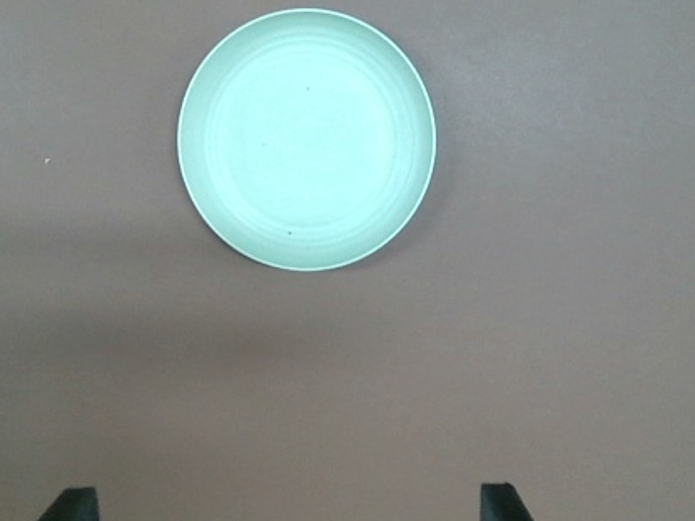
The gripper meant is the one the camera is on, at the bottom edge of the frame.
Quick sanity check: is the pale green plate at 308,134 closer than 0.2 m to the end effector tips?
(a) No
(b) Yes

a

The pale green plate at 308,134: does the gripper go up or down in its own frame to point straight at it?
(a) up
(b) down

a

